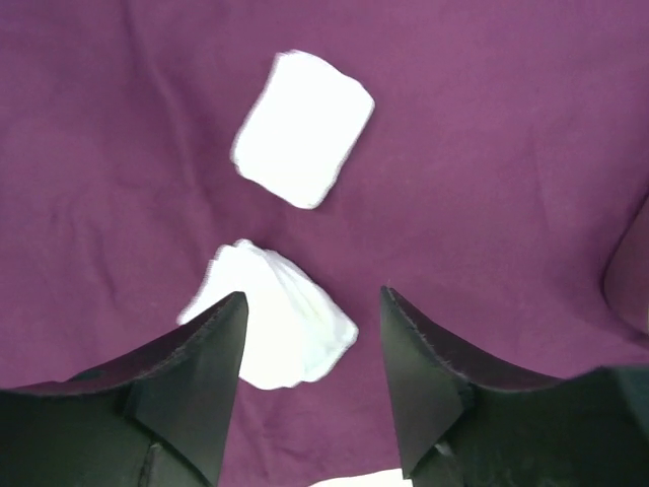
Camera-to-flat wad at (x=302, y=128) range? 19.8 cm
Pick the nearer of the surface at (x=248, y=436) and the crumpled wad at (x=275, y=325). The crumpled wad at (x=275, y=325)
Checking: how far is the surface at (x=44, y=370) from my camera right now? 24.9 cm
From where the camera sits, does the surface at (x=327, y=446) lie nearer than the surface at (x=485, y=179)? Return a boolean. False
